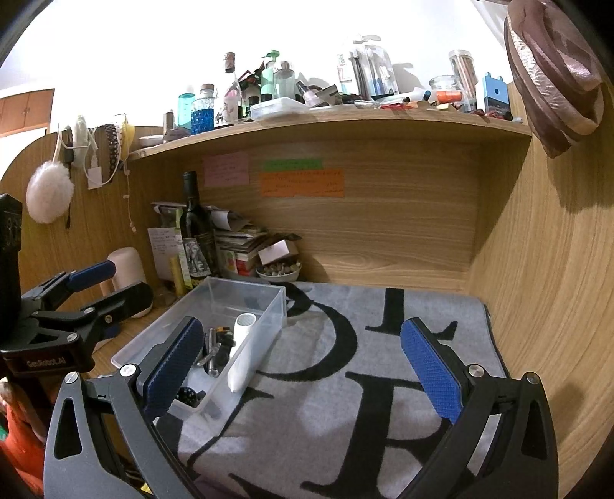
Prompt: Distance of point [451, 230] from the lens? [inches] No need to be exact. Answer in a sentence.
Response: The estimated depth of point [451, 230] from the camera is 18 inches.

Prompt: From point [295, 223], how far is point [457, 139]? [inches] No need to be exact. Answer in a sentence.
Response: The 3D distance between point [295, 223] and point [457, 139] comes to 16 inches.

Prompt: From the camera, how far is point [433, 270]? [inches] No need to be exact. Answer in a sentence.
Response: The camera depth at point [433, 270] is 20 inches.

Prompt: Determine the distance from point [117, 291] to point [99, 223]. [inches] No need to be exact. Answer in a sentence.
Response: The vector from point [117, 291] to point [99, 223] has a length of 17 inches.

Prompt: What's the length of the vector from point [451, 230] to point [433, 270]? [inches] No need to be exact. Answer in a sentence.
Response: Measured in 3D, the distance from point [451, 230] to point [433, 270] is 4 inches.

Prompt: When you look at this photo, can you tell me which of the two, point [485, 321] or point [99, 223], is positioned farther away from the camera that took it? Answer in a sentence.
Response: For point [485, 321] versus point [99, 223], the deeper object is point [99, 223].

